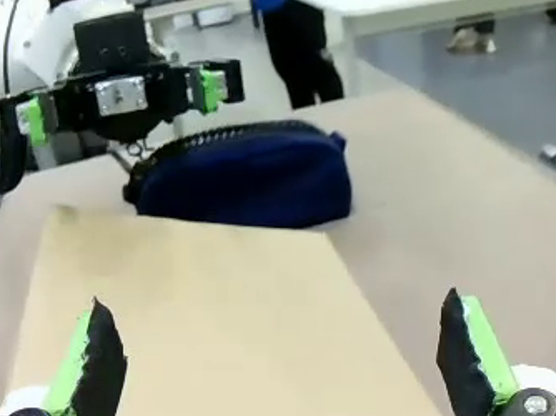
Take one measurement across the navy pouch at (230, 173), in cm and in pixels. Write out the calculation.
Physical size ~ 20.5 cm
Edges: (130, 173), (348, 173)
Size in the image = 348 - 130 = 218 px
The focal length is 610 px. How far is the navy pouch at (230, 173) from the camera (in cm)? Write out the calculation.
Depth = focal length * physical size / size in the image = 610 * 20.5 / 218 = 57.4 cm
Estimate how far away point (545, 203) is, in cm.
54.3
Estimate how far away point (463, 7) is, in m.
1.627
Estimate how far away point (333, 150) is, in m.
0.563
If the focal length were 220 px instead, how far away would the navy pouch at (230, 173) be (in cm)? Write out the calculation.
Depth = focal length * physical size / size in the image = 220 * 20.5 / 218 = 20.7 cm
